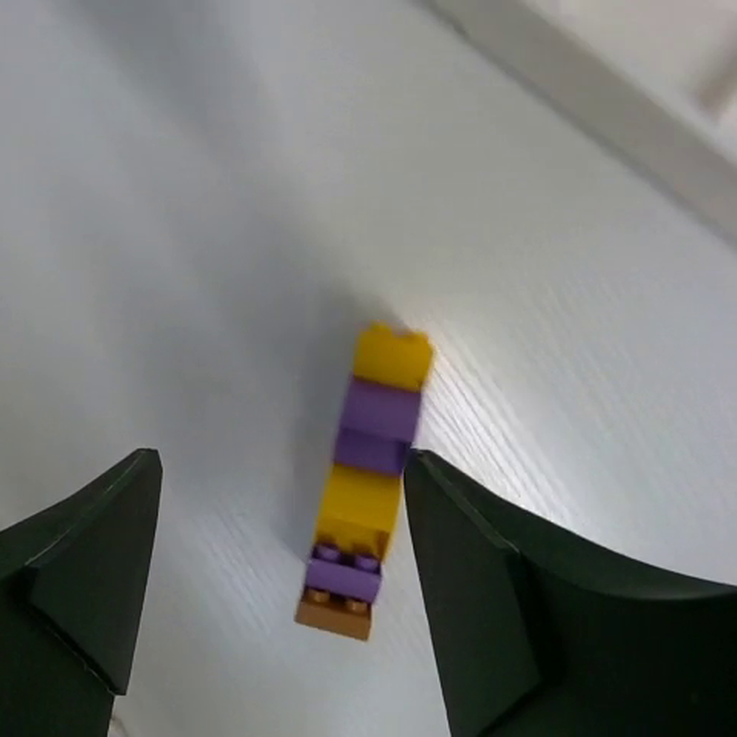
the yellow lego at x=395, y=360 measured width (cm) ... 3
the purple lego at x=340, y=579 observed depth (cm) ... 25
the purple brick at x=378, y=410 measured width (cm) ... 2
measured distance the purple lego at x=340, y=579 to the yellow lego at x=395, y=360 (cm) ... 9
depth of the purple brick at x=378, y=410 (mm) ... 242
